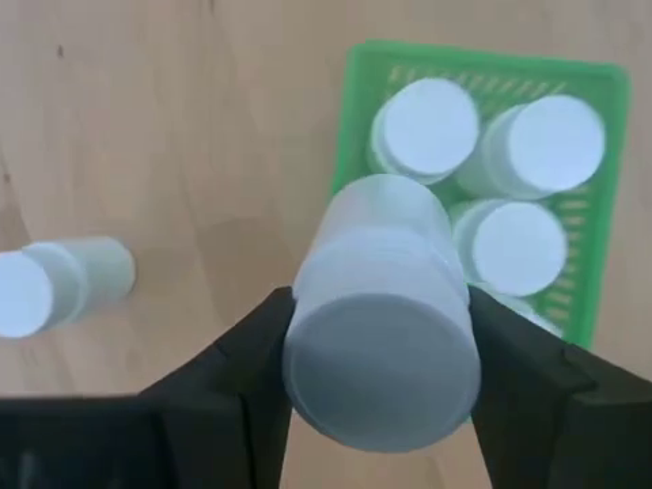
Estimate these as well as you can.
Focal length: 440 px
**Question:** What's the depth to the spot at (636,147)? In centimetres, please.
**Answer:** approximately 23.2 centimetres

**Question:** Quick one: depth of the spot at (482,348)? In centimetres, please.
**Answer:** approximately 7.8 centimetres

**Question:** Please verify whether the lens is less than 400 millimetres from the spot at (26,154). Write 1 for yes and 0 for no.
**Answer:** 1

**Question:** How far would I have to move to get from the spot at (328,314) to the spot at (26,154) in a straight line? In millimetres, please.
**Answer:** approximately 244 millimetres

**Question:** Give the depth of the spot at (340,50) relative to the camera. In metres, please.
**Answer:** approximately 0.233 metres

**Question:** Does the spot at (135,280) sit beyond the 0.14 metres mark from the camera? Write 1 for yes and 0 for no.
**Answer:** 1

